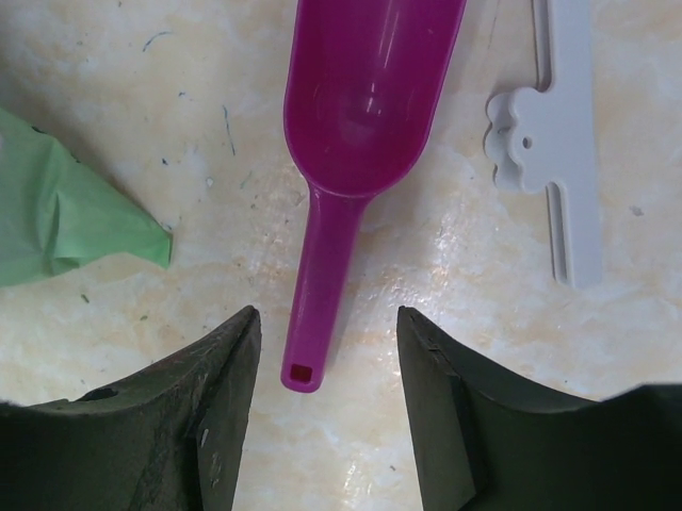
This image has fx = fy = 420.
<question>To find the white plastic clip in a copy of this photo flipped top-to-bottom, should you look on the right or left?</question>
<answer>Right</answer>
<question>From which side should air be blown at the white plastic clip to move it away from the photo's middle, left or right?</question>
<answer>Left</answer>
